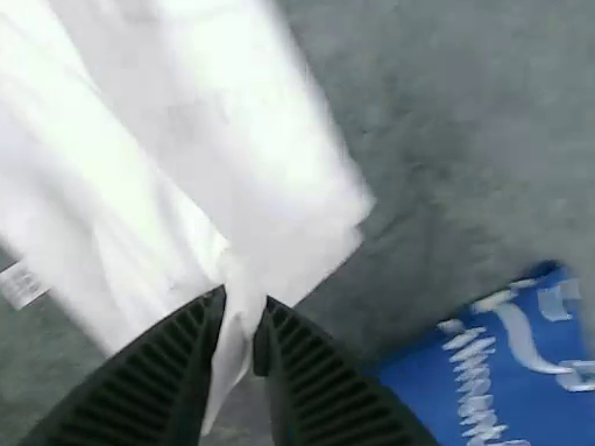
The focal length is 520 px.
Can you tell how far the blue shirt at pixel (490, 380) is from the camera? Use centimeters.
25.4cm
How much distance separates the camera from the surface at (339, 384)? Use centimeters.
9.9cm
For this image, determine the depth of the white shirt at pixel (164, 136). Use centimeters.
19.0cm
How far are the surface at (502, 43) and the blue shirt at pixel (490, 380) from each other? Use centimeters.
16.0cm
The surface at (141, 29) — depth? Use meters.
0.185m
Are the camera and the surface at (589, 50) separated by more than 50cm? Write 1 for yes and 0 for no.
0
